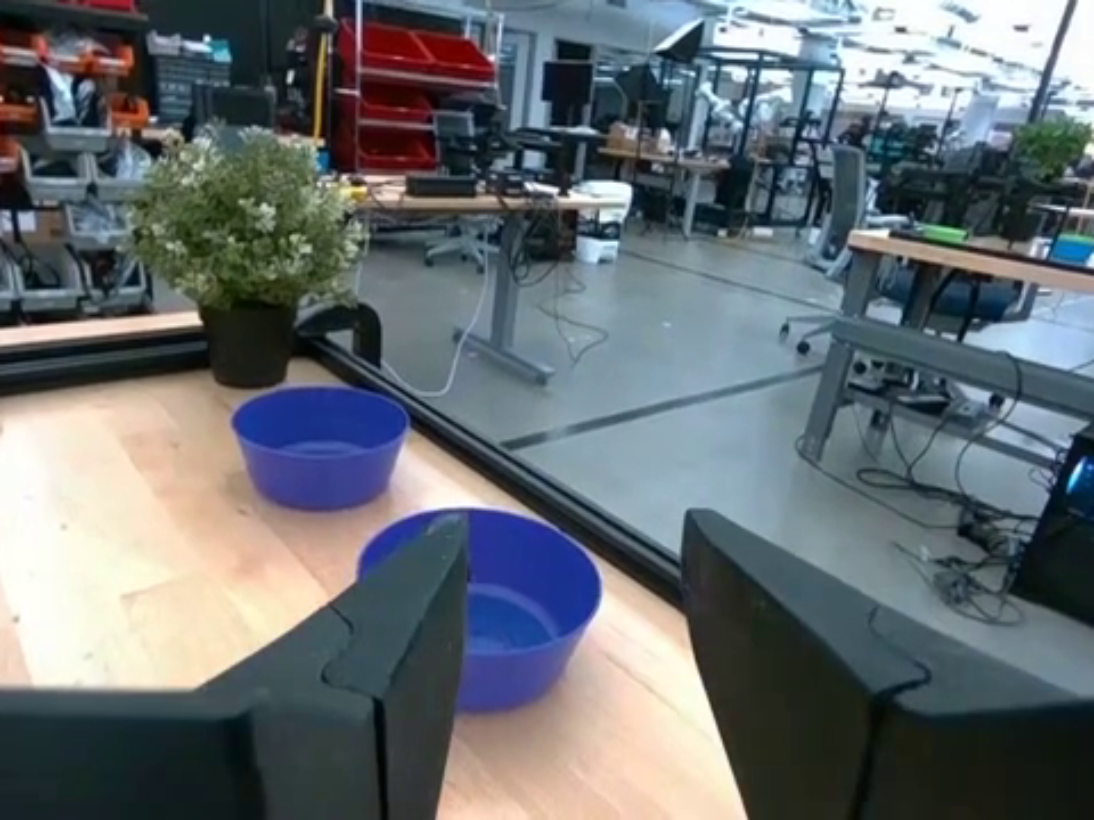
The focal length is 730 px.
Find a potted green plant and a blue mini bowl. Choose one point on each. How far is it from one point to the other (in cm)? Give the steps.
Potted green plant: pixel (249, 238), depth: about 57.0 cm
Blue mini bowl: pixel (320, 433), depth: about 56.0 cm
Difference in the image plane: about 16.4 cm
Depth difference = 57.0 - 56.0 = 1.0 cm
Distance = sqrt(difference in the image plane^2 + depth difference^2) = sqrt(16.4^2 + 1.0^2) = 16.4 cm
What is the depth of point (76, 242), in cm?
207.4
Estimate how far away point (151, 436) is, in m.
0.57
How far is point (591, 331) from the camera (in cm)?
399.2
